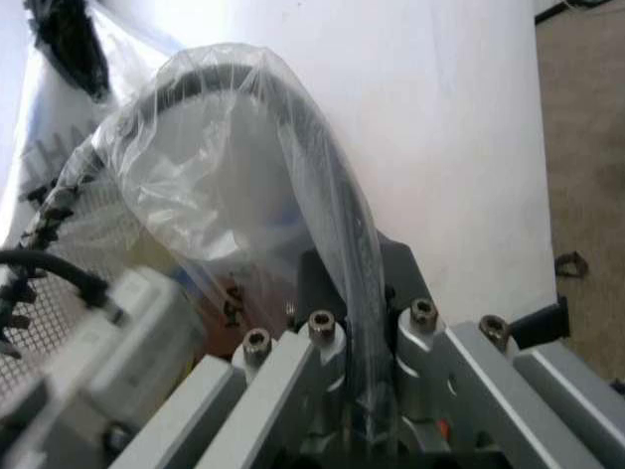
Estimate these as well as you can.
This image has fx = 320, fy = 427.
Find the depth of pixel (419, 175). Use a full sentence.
The estimated depth of pixel (419, 175) from the camera is 0.435 meters.
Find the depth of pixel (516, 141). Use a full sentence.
The estimated depth of pixel (516, 141) from the camera is 0.433 meters.
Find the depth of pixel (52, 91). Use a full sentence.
The estimated depth of pixel (52, 91) from the camera is 0.353 meters.
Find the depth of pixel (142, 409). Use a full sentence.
The estimated depth of pixel (142, 409) from the camera is 0.118 meters.
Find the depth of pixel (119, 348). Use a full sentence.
The estimated depth of pixel (119, 348) from the camera is 0.112 meters.
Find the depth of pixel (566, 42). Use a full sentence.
The estimated depth of pixel (566, 42) from the camera is 1.744 meters.
